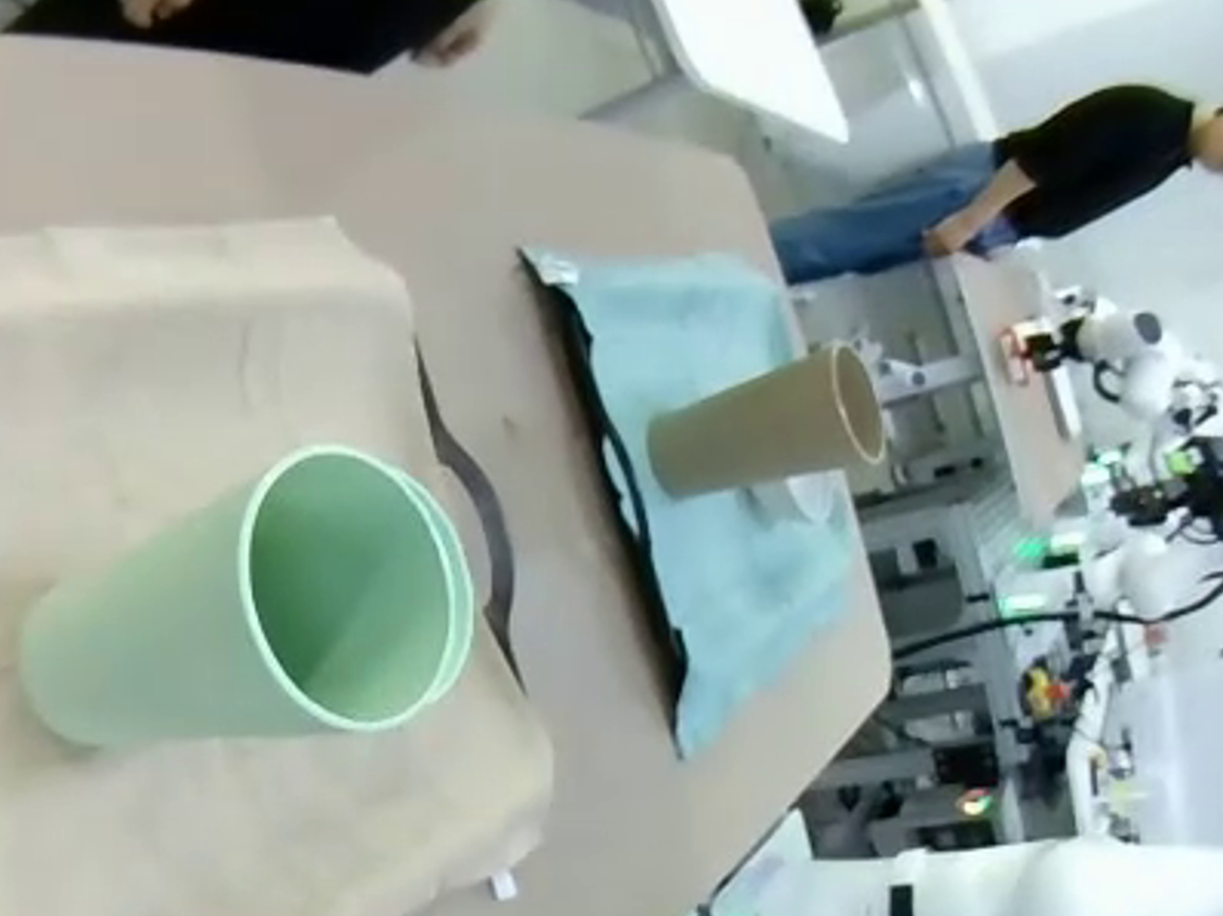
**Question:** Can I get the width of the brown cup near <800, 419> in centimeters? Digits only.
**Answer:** 7

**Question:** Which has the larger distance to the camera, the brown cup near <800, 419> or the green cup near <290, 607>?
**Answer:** brown cup

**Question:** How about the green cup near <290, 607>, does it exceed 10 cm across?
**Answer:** No.

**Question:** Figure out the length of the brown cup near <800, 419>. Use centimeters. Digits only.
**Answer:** 17

